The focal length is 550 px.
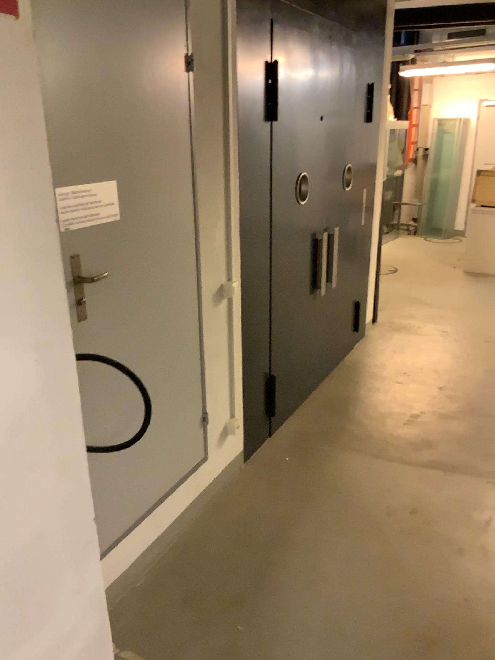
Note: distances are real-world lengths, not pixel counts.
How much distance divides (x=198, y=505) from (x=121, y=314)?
130 centimetres

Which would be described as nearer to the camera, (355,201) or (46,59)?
(46,59)

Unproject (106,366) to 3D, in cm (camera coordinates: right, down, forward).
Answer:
(-52, 16, 203)

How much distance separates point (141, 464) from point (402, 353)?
3.17m

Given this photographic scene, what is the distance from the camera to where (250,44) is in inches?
105

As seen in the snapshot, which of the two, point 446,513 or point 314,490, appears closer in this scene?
point 446,513

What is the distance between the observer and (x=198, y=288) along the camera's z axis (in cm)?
257

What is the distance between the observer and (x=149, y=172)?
210cm

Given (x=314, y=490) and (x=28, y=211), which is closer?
(x=28, y=211)

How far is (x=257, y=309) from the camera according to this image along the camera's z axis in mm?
3209

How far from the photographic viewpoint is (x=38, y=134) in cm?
102

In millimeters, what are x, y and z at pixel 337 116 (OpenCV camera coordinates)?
(645, -1460, 3898)

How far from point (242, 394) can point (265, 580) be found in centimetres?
104

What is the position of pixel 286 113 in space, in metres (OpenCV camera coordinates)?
(0.22, -1.18, 3.11)

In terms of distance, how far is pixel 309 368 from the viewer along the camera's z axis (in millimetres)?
4066

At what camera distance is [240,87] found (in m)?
2.63

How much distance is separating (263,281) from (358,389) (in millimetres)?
1491

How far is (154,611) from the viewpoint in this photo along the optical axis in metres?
2.28

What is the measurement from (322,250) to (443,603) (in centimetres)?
237

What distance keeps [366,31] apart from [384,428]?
2.94m

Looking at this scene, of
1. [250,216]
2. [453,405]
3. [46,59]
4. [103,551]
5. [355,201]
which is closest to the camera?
[46,59]

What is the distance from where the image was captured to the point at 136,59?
1928 millimetres

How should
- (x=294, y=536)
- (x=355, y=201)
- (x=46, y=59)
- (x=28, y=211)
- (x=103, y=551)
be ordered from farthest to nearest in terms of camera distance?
(x=355, y=201) → (x=294, y=536) → (x=103, y=551) → (x=46, y=59) → (x=28, y=211)
